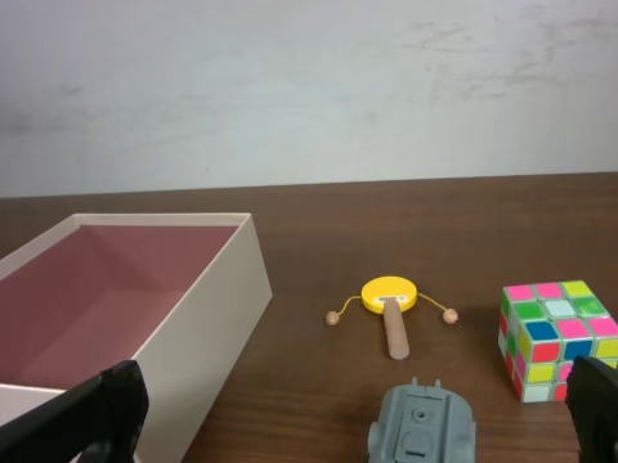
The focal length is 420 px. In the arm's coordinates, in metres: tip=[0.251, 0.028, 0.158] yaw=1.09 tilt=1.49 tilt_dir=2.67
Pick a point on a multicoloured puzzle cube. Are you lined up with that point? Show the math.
Multicoloured puzzle cube: at (558, 326)
Spot straight below the gripper: below the picture
Gap right in the picture ~ 0.119 m
Gap up in the picture ~ 0.132 m
Picture right, in the arm's axes = (cos(yaw), sin(yaw)) = (cos(1.09), sin(1.09)) = (0.462, 0.887)
Picture up, in the arm's axes = (-sin(yaw), cos(yaw)) = (-0.887, 0.462)
Move = gap right * picture right + gap up * picture up = 0.119 * (0.462, 0.887) + 0.132 * (-0.887, 0.462) = (-0.062, 0.167) m
New position = tip + move = (0.251, 0.028) + (-0.062, 0.167) = (0.189, 0.195) m
Distance to move = sqrt((-0.062)**2 + 0.167**2) = 0.178 m
Lined up (within 0.02 m)? 0.178 >= 0.02, so no
